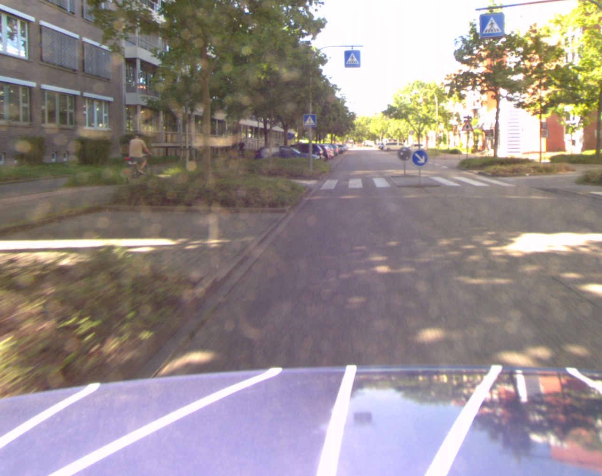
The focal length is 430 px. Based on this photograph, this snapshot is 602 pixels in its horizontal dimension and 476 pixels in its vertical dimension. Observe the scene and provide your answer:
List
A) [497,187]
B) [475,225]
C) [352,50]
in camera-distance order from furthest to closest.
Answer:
1. [352,50]
2. [497,187]
3. [475,225]

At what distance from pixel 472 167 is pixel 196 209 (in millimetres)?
17010

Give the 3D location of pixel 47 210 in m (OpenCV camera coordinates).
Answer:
(-5.67, -0.73, 10.68)

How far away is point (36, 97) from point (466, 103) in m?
53.2

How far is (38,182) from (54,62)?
1551 centimetres

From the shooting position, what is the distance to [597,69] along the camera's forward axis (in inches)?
790

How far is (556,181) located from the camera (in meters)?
14.6

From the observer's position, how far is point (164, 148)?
40763 mm

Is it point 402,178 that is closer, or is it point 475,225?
point 475,225

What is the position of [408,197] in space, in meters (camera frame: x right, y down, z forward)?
(3.11, -1.12, 11.82)

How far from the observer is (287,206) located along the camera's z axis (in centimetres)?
1069

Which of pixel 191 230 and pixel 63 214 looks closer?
pixel 191 230

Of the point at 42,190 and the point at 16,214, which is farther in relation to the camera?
the point at 42,190

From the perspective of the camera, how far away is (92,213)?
10495 millimetres

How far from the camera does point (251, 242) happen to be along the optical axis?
781 cm

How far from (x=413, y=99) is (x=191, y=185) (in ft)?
170

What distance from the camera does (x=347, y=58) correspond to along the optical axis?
1903 cm

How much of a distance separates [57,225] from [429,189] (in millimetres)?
9824

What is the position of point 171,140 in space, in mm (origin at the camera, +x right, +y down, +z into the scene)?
(-12058, -9458, 42073)

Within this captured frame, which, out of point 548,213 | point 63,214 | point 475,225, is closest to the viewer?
point 475,225

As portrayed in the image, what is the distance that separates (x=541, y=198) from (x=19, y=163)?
22.4 metres

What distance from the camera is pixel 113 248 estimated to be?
7.56 m

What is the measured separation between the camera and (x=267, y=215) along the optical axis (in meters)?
10.1
